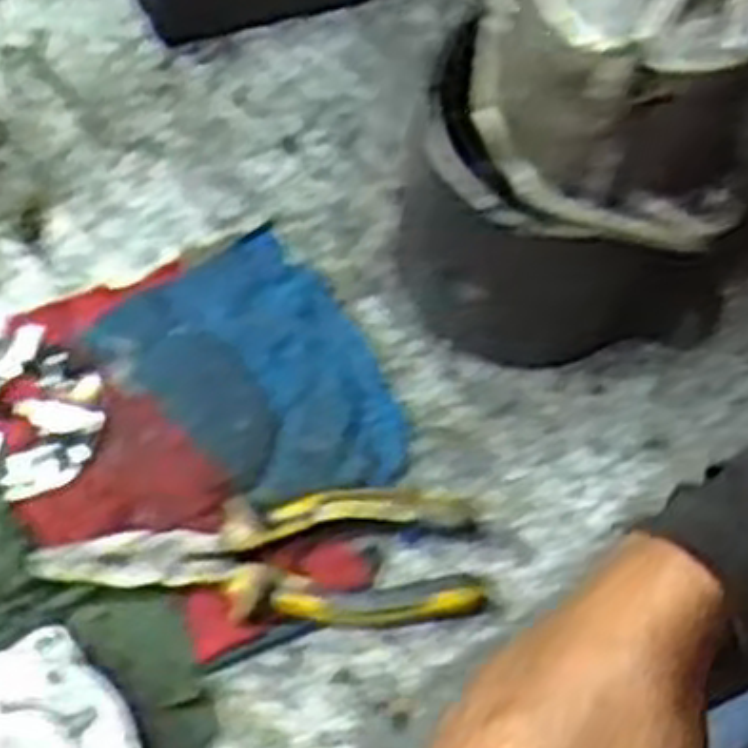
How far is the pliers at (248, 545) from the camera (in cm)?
60.1
